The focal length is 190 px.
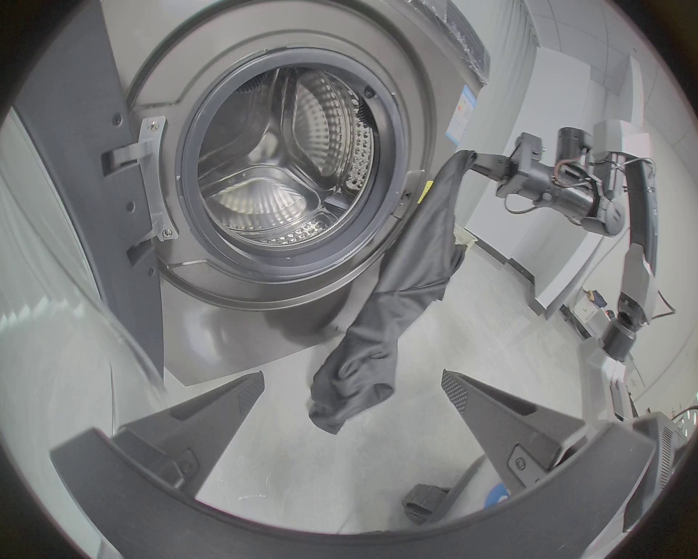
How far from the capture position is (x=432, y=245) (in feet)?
0.845

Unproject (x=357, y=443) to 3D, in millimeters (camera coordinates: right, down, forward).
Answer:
(21, 408, 379)

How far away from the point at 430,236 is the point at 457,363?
2.116 feet

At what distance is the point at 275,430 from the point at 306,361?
0.206 m

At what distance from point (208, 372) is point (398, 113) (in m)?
0.614

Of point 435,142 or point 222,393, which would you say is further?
point 435,142

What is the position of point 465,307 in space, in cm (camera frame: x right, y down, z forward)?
(66.3, 15.8, 96.5)

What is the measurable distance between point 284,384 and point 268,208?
0.485 m

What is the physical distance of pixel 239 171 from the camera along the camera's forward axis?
0.386m

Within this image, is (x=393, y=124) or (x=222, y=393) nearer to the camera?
(x=222, y=393)

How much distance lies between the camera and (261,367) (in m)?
0.458

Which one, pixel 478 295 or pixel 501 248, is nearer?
pixel 478 295

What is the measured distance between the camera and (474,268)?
1482mm

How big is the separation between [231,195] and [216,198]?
3.8 cm

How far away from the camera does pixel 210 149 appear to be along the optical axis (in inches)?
12.29

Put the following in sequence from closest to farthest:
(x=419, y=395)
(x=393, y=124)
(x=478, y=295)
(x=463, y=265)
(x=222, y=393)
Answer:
(x=222, y=393) < (x=393, y=124) < (x=419, y=395) < (x=478, y=295) < (x=463, y=265)

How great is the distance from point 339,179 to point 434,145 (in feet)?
1.159

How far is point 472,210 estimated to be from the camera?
6.554 feet

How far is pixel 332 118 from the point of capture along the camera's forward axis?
1.389ft

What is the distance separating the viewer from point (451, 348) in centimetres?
70.3

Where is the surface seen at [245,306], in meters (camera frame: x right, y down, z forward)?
(-0.174, 0.046, 0.293)

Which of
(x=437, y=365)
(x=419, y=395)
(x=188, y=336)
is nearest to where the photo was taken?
(x=188, y=336)

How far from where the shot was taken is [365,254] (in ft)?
1.282
